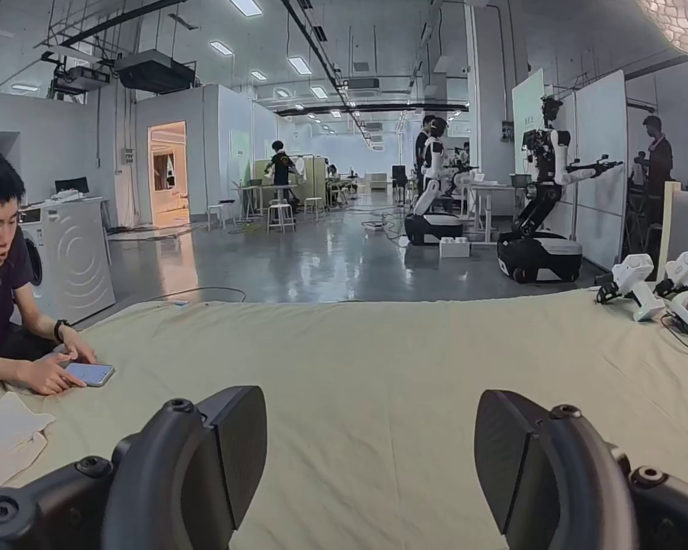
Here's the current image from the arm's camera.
(1) What distance separates the spot at pixel <330, 258> from the camera?
Solution: Maybe 371 centimetres.
(2) Depth reading at the spot at pixel <162, 156>?
Solution: Its depth is about 649 centimetres.
(3) Give me the depth of the spot at pixel <267, 518>.
Solution: The camera is 34 centimetres from the spot at pixel <267, 518>.
